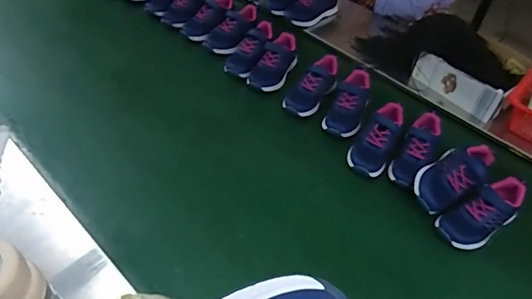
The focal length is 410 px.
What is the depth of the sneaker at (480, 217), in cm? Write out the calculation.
Opposite edges: (447, 240), (526, 186)
Actual size across the line of sight ~ 17.7 cm
Size in pixels = sqrt((526 - 447)**2 + (240 - 186)**2) = 96 px
Distance from the camera = focal length * actual size / size in pixels = 410 * 17.7 / 96 = 75.6 cm
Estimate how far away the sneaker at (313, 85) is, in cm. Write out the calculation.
Opposite edges: (336, 57), (291, 112)
Actual size across the line of sight ~ 17.1 cm
Size in pixels = sqrt((336 - 291)**2 + (112 - 57)**2) = 71 px
Distance from the camera = focal length * actual size / size in pixels = 410 * 17.1 / 71 = 98.7 cm
